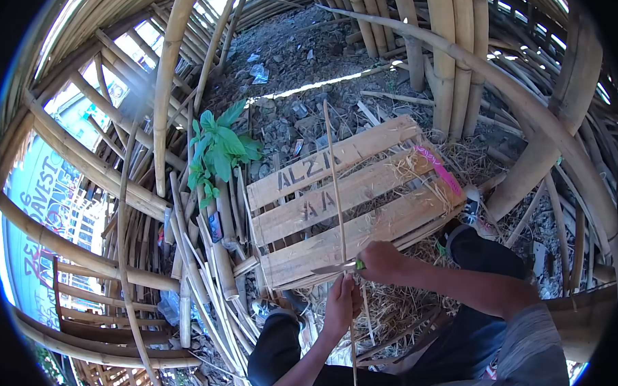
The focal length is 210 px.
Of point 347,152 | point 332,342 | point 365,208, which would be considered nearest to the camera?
point 332,342

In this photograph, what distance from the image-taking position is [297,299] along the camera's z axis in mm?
828

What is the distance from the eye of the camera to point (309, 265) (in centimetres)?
52.3

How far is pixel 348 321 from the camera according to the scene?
31.9cm

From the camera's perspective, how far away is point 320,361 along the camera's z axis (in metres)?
0.296

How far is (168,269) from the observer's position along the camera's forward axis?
121.9 cm

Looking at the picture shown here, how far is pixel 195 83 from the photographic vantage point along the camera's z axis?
195.4cm

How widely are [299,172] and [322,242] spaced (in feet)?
0.745

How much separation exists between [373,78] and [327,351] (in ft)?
4.999

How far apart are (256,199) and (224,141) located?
1.725 ft

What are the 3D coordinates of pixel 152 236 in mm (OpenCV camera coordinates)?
(-1237, 340, 1294)

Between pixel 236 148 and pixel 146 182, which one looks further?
pixel 146 182

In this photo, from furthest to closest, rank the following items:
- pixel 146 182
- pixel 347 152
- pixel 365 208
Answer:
pixel 146 182
pixel 365 208
pixel 347 152

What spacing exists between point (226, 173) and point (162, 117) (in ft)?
1.566

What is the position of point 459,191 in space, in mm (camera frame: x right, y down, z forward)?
(397, -4, 452)

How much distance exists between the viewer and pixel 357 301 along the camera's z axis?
0.348 m

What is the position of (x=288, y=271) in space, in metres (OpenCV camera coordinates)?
(-0.054, 0.209, 0.531)

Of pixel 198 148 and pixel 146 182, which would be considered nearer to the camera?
pixel 198 148

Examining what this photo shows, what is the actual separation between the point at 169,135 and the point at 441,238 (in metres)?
2.174

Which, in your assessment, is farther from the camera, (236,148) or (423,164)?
(236,148)

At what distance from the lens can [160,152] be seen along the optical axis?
80.9cm

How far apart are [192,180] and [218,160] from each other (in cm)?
25.0

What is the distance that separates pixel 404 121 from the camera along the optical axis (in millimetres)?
599
